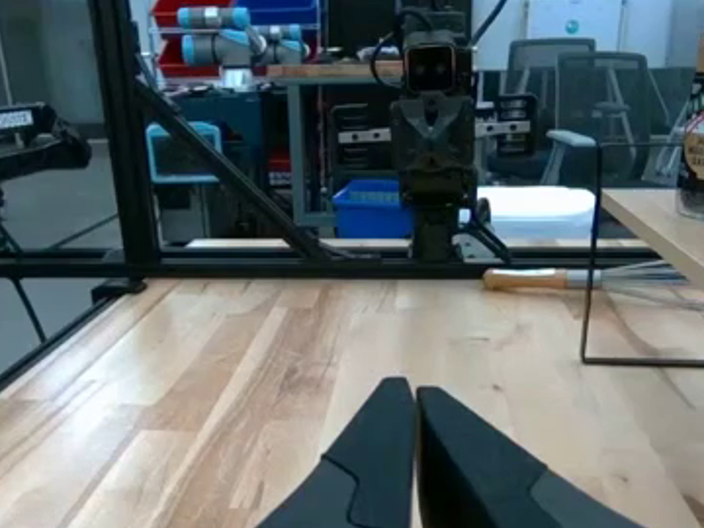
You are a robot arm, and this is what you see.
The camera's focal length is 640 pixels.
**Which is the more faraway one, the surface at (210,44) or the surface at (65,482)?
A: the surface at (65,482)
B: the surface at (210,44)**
B

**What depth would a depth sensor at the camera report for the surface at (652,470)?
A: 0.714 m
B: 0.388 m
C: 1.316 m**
B

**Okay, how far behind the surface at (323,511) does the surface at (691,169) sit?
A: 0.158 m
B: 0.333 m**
B

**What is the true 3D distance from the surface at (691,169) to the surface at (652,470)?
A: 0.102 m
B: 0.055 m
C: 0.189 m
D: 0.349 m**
C

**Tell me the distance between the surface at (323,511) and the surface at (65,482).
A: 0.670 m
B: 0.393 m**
B

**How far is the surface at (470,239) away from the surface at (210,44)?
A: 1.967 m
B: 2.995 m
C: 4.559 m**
A

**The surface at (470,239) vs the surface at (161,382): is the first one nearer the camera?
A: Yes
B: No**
B

